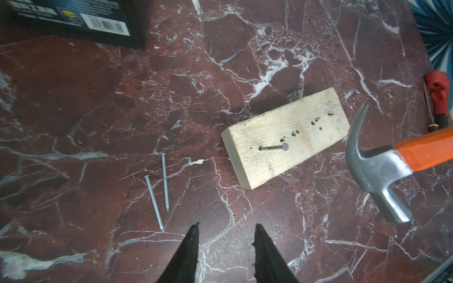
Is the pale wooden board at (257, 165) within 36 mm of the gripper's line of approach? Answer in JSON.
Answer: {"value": false}
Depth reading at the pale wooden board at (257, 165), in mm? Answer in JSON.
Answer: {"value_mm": 204}
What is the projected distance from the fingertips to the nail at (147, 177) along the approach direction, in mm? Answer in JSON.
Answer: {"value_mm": 95}
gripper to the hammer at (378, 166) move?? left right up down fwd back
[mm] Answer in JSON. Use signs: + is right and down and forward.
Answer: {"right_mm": 138, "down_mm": -3, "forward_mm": 56}
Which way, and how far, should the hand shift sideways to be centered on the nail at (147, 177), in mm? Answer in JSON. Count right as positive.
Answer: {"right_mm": -98}
